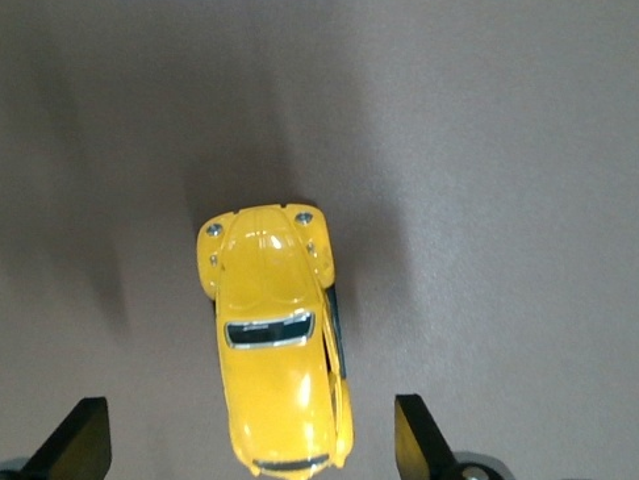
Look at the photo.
Can you tell how far the spot at pixel 309,7 is from the camera? Measure in inches. Approximately 6.8 in.
I want to know how far the spot at pixel 188,338 is from the spot at pixel 63,201. Measure in inches. Approximately 2.8 in.
How far is the spot at pixel 172,426 to the spot at pixel 602,286? Measure in inches. Approximately 6.9 in.
